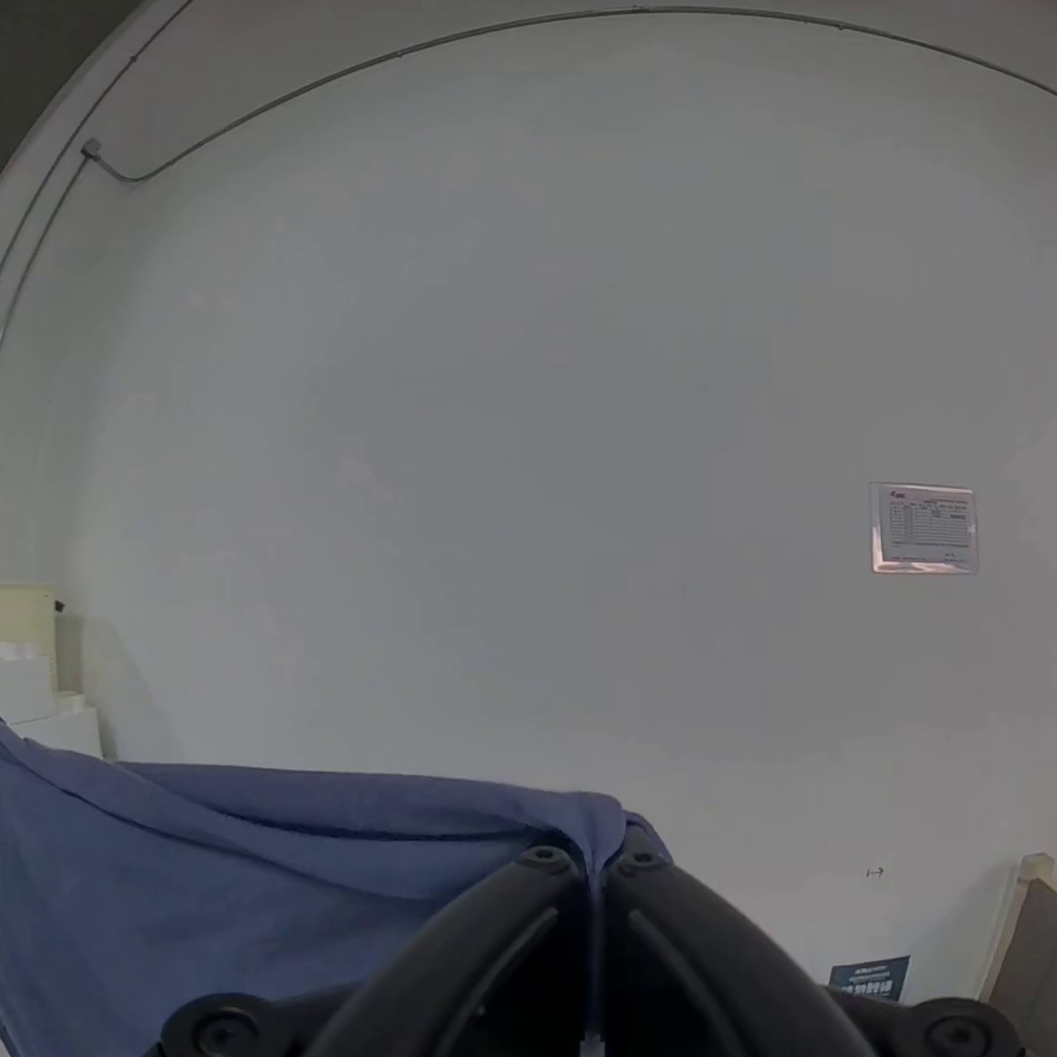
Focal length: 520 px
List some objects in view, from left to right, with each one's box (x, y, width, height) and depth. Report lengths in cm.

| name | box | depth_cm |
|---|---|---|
| blue sign | [828, 956, 81, 45] | 78.6 |
| framed paper notice | [872, 484, 106, 89] | 82.4 |

